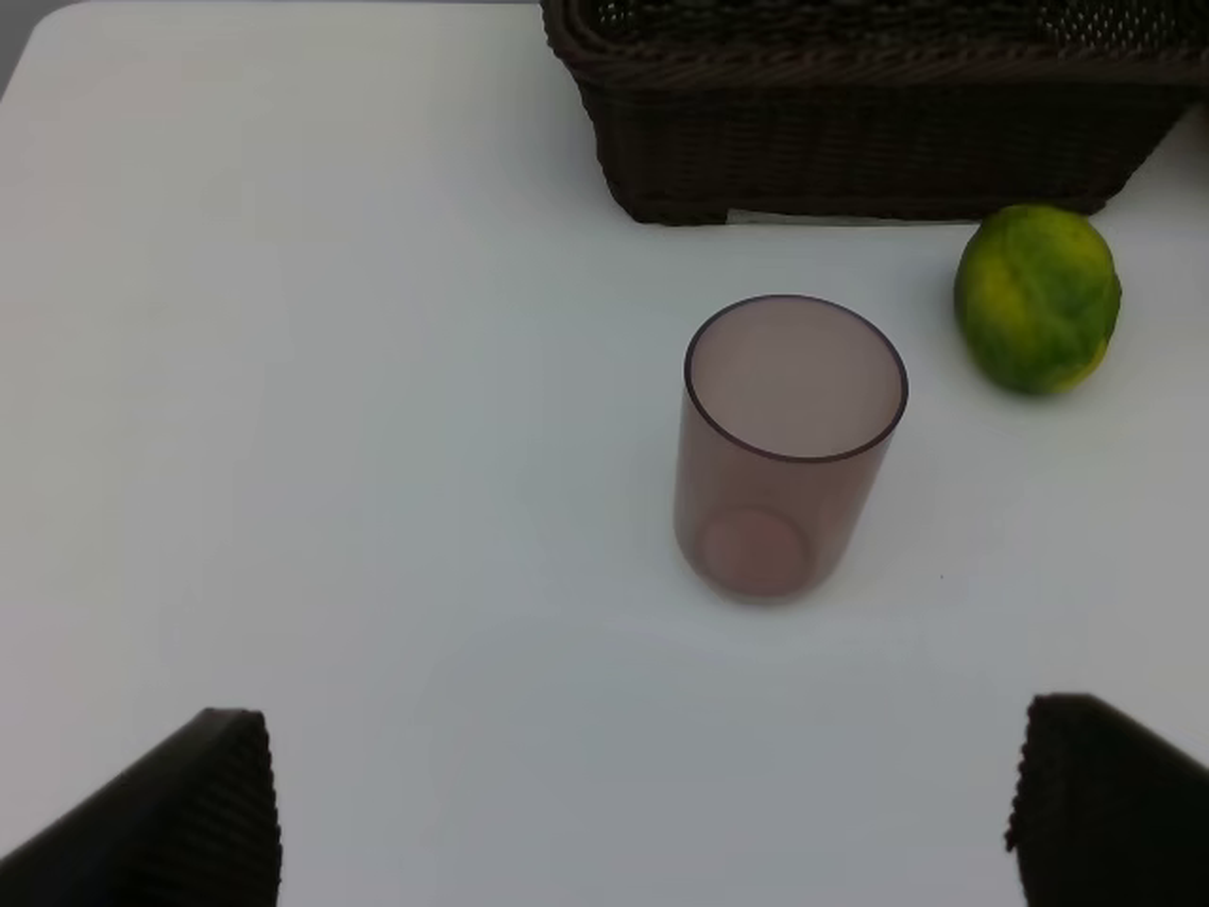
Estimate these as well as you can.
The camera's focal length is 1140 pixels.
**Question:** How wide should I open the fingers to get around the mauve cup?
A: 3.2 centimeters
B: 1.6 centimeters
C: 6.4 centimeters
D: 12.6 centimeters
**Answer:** C

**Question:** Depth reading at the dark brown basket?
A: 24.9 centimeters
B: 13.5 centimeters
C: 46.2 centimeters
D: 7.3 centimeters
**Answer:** C

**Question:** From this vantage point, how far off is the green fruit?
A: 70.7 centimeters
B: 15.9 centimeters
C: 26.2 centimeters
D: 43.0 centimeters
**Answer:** D

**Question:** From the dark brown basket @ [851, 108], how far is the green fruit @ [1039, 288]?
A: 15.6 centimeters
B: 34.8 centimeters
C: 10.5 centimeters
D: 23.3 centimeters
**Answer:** C

